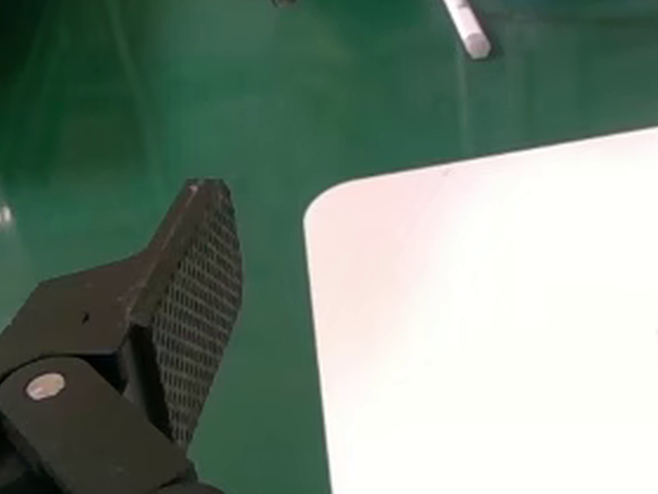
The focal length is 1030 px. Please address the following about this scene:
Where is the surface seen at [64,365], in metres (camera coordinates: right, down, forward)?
(-0.026, 0.011, 0.108)

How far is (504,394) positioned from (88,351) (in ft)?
1.819

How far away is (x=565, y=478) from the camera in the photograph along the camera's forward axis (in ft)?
1.932

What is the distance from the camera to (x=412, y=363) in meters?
0.676

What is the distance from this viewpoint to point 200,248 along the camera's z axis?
0.134 meters

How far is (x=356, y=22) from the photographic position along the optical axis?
2.568 metres

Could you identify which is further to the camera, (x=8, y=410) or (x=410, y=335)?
(x=410, y=335)

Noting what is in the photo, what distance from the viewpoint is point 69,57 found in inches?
103.00

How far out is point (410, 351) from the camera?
684mm

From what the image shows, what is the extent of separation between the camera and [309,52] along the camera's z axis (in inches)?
97.09

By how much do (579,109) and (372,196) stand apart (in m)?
1.397

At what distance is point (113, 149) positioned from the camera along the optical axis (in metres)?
2.254

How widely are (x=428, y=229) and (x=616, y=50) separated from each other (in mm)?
1658

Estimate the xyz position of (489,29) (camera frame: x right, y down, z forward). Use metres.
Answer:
(0.392, -0.529, 2.439)

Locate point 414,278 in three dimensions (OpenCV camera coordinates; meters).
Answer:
(0.063, 0.022, 0.738)

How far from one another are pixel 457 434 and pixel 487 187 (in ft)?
0.814

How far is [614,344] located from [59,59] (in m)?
2.199

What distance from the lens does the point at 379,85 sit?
229.9 cm

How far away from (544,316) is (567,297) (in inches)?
0.97
